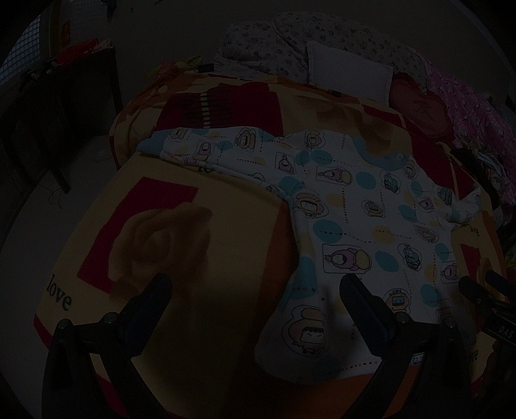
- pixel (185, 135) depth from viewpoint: 0.258 metres.
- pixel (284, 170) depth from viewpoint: 0.238 metres.
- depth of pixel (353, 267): 0.149 metres.
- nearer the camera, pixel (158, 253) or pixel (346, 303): Pixel (346, 303).
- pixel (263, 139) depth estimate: 0.258 metres.
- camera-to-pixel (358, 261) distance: 0.152 metres.
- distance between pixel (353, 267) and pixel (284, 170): 0.142 metres.
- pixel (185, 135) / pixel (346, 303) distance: 0.279 metres.
